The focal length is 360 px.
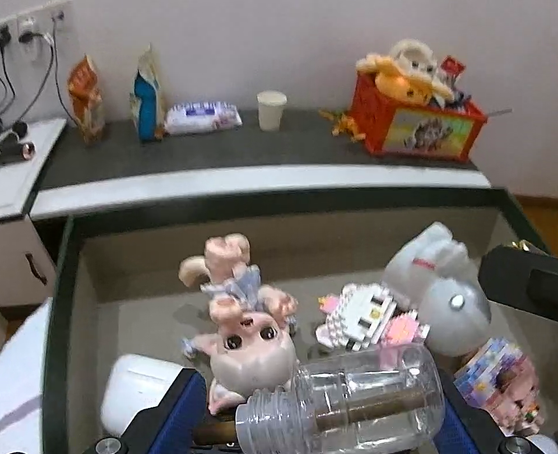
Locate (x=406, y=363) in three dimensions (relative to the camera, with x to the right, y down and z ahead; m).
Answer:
(0.036, 0.038, 0.093)

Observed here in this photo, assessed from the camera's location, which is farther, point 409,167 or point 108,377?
point 409,167

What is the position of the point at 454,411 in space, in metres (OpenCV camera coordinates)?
(0.047, 0.049, 0.079)

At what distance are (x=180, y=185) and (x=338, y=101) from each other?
1.858ft

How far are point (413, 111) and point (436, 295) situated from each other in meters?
0.762

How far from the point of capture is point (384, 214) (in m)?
0.215

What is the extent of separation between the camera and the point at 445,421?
0.082m

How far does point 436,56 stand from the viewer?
37.47 inches

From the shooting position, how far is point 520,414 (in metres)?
0.139

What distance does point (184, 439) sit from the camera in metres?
0.088

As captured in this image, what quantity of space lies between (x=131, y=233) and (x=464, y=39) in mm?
1142

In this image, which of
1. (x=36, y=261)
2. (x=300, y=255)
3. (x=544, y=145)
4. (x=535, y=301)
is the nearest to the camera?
(x=535, y=301)

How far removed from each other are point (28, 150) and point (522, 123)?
5.449 ft

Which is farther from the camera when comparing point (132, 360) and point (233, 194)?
point (233, 194)

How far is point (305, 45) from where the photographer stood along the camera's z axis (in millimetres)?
897

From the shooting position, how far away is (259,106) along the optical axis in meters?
0.889

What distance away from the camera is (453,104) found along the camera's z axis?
0.878 m
